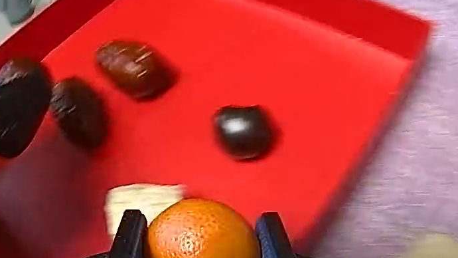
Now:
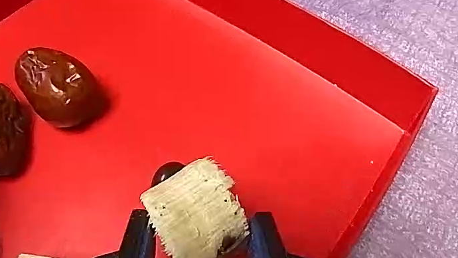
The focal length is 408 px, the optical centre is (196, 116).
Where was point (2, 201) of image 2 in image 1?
[92, 160]
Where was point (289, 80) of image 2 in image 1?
[319, 42]
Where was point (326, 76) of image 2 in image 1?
[349, 35]
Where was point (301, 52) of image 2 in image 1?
[326, 18]
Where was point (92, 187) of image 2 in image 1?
[167, 140]
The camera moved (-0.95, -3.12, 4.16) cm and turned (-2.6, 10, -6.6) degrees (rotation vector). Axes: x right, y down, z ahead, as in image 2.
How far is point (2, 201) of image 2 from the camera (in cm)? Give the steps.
Same point in image 1: (92, 160)
Lens distortion: too large to triangulate
Estimated depth: about 16.2 cm
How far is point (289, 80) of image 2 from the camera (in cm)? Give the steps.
Same point in image 1: (319, 42)
Lens distortion: too large to triangulate
Estimated depth: about 20.4 cm
